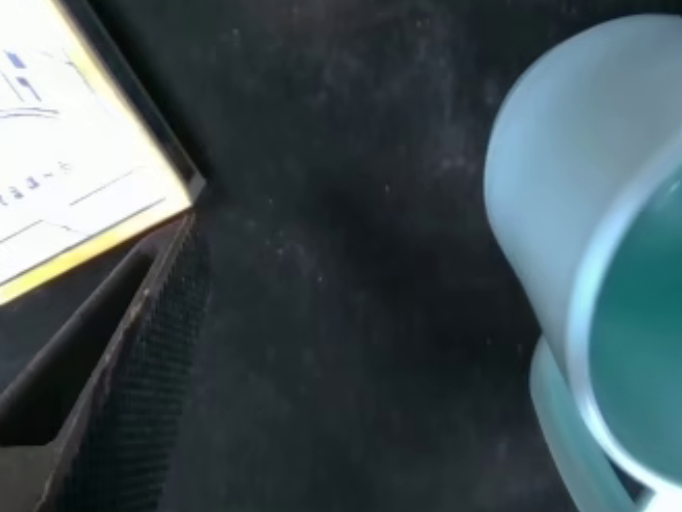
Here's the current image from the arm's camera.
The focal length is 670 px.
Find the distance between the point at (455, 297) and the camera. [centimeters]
20.1 cm
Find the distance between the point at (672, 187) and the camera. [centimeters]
17.5 cm
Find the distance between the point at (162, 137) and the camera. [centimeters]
17.1 cm
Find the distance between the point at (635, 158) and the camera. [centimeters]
9.3 cm
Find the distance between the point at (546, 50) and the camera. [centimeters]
17.1 cm
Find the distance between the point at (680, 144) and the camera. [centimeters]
8.7 cm
